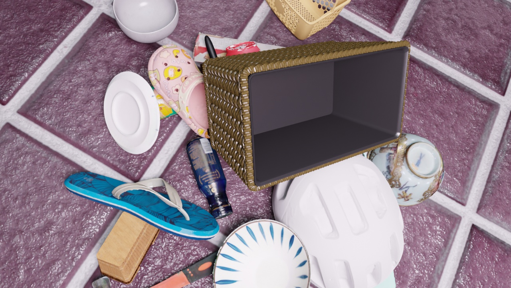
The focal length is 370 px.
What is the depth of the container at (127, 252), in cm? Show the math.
Edge pixels: (140, 219), (108, 276)
Physical size across the view ≈ 11.5 cm
Size in pixels = √((140 − 108)² + (276 − 219)²) = 65 px
Depth = focal length × physical size / size in pixels = 370 × 11.5 / 65 = 65.5 cm
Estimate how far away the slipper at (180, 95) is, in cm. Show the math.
Edge pixels: (147, 66), (209, 137)
Physical size across the view ≈ 17.4 cm
Size in pixels = √((209 − 147)² + (137 − 66)²) = 94 px
Depth = focal length × physical size / size in pixels = 370 × 17.4 / 94 = 68.5 cm
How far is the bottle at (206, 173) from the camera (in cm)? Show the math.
Edge pixels: (196, 138), (223, 217)
Physical size across the view ≈ 16.3 cm
Size in pixels = √((223 − 196)² + (217 − 138)²) = 83 px
Depth = focal length × physical size / size in pixels = 370 × 16.3 / 83 = 72.7 cm
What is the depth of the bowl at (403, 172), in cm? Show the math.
Edge pixels: (392, 142), (430, 196)
Physical size across the view ≈ 13.5 cm
Size in pixels = √((430 − 392)² + (196 − 142)²) = 66 px
Depth = focal length × physical size / size in pixels = 370 × 13.5 / 66 = 75.7 cm
